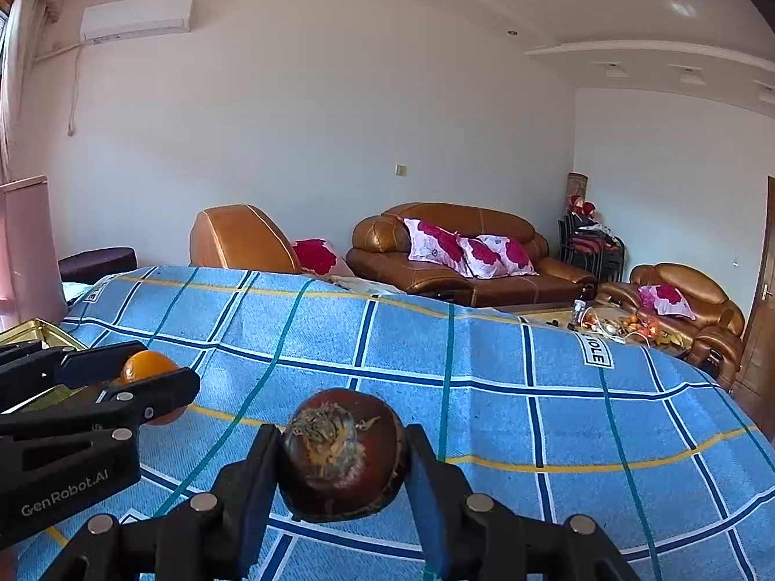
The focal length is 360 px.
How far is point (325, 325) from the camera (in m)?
0.337
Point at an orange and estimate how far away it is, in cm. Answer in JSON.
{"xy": [148, 362], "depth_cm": 16.3}
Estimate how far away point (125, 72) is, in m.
1.551
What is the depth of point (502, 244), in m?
2.578
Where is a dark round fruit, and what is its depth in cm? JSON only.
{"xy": [345, 449], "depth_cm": 9.9}
